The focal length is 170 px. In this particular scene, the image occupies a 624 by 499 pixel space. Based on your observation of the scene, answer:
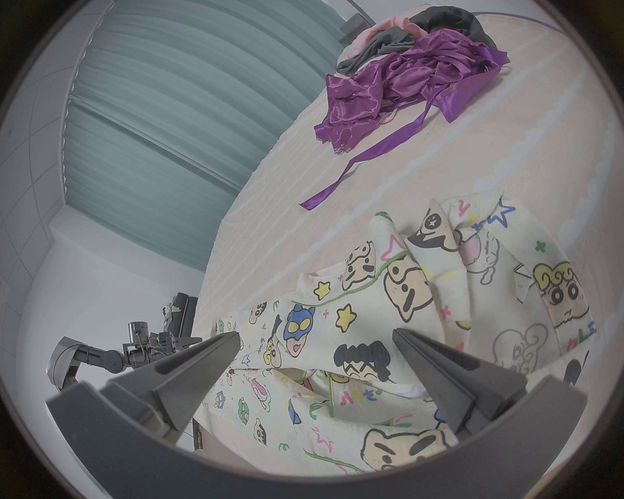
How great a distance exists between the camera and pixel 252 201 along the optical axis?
721 millimetres

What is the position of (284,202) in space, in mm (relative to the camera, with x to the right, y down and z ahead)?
(-67, -118, 403)

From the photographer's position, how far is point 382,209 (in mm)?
174

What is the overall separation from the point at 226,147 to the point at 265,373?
1652mm

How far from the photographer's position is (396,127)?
0.676 feet

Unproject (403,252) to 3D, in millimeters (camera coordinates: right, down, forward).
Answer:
(61, 1, 104)

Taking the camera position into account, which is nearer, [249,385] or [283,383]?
[283,383]

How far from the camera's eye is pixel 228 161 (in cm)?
133.9

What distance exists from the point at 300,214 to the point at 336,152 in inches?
5.38

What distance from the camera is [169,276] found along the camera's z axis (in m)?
1.938

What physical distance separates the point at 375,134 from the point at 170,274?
2.785 metres

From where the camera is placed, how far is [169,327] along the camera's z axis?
1.624 metres

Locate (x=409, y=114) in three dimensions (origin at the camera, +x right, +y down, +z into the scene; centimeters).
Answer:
(15.2, -21.1, 19.3)

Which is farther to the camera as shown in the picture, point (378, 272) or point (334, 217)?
point (334, 217)

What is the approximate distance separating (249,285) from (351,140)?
14.16 inches

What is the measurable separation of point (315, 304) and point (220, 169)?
1.687 metres

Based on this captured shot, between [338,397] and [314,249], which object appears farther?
[314,249]

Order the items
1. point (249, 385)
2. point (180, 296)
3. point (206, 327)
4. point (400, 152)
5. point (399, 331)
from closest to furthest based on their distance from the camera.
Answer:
point (399, 331) < point (400, 152) < point (249, 385) < point (206, 327) < point (180, 296)

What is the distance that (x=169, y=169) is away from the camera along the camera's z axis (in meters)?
1.221

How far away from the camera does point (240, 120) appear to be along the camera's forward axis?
1101 mm

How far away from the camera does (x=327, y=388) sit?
12.9 centimetres

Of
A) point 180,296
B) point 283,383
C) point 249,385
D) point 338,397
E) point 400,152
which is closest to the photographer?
point 338,397

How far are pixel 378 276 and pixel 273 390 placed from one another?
0.586 ft
